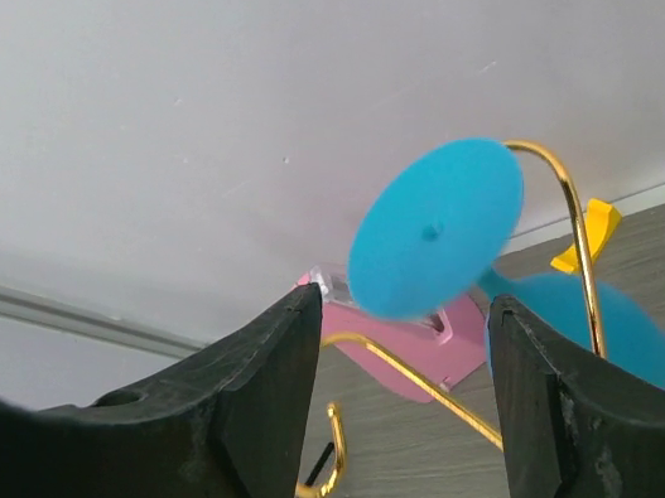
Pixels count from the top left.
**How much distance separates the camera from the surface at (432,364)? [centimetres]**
approx. 51.9 centimetres

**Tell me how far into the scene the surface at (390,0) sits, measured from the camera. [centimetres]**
approx. 33.8 centimetres

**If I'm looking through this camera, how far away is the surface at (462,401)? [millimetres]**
approx. 537 millimetres

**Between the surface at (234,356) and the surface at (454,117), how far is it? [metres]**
approx. 0.367 metres

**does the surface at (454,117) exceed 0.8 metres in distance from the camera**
no

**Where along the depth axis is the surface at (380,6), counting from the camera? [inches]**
approx. 13.5 inches

